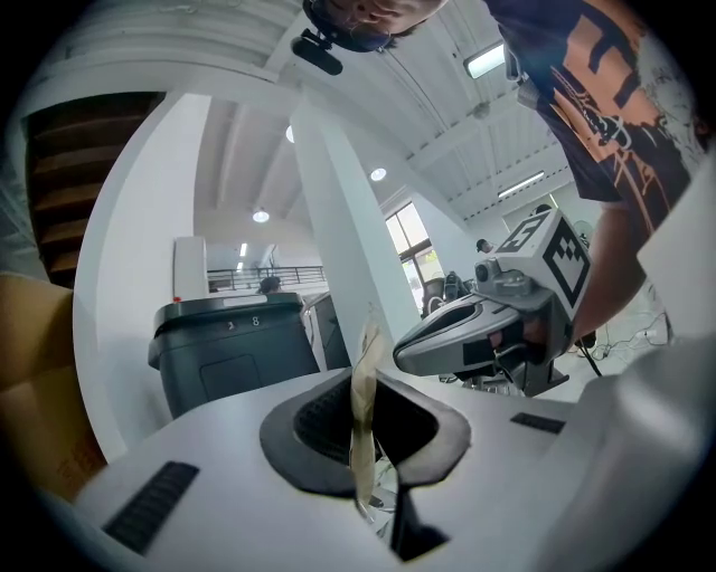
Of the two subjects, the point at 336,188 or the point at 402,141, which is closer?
the point at 336,188

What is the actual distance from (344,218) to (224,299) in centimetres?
45.0

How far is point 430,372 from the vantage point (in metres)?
0.115

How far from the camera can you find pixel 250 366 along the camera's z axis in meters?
0.417

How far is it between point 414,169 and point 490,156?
1.586 m

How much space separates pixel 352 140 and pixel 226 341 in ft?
5.891

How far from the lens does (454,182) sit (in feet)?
8.346

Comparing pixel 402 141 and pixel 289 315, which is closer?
pixel 289 315

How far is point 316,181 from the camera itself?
66.4 centimetres

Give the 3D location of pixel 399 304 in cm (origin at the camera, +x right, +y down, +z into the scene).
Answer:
(14.0, 6.5, 54.9)

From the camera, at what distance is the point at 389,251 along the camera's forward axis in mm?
610

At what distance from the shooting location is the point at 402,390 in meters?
0.073

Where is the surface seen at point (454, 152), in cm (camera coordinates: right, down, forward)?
(141.0, -193.5, 188.5)

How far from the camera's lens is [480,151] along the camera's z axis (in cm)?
187.3

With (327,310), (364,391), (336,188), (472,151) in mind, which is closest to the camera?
(364,391)

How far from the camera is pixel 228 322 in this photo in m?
0.419

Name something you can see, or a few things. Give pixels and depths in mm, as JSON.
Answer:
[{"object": "thin beige toothbrush", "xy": [363, 436], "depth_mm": 81}]

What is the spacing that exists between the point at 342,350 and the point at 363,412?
0.780 m
